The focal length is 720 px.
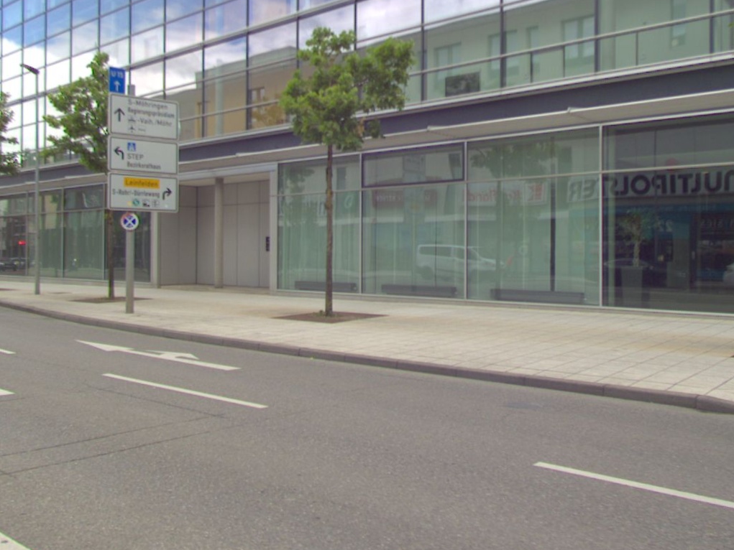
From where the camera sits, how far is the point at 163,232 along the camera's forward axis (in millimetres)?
27757

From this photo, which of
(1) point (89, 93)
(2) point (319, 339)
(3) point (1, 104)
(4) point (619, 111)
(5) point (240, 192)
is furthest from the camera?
(3) point (1, 104)

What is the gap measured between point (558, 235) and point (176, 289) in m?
16.2

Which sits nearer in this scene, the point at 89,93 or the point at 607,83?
the point at 607,83

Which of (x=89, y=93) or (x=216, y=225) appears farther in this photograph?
(x=216, y=225)

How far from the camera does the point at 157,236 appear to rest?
27595 mm

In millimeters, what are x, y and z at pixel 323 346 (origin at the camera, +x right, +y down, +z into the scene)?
(-760, 1179, 12342)

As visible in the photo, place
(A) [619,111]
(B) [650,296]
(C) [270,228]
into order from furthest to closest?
(C) [270,228] → (B) [650,296] → (A) [619,111]

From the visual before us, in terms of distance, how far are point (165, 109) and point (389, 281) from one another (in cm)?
769

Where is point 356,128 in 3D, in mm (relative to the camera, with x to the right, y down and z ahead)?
(-230, -3201, 15971)

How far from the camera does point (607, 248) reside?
1622cm

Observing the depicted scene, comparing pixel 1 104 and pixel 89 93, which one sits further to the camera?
pixel 1 104

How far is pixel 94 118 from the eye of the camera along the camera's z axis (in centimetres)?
2149

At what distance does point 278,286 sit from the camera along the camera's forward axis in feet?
76.1

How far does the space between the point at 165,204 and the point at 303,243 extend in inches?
226

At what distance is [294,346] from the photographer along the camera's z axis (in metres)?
12.4

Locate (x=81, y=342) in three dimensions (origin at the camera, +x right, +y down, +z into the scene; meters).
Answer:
(-5.50, 1.25, 13.82)

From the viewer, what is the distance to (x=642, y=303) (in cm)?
1566

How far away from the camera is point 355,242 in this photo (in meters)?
21.3

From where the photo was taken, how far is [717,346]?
11450 mm

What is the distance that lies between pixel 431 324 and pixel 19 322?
10842mm

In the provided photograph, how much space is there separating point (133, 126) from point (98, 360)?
843 cm

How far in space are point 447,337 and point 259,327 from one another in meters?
4.31
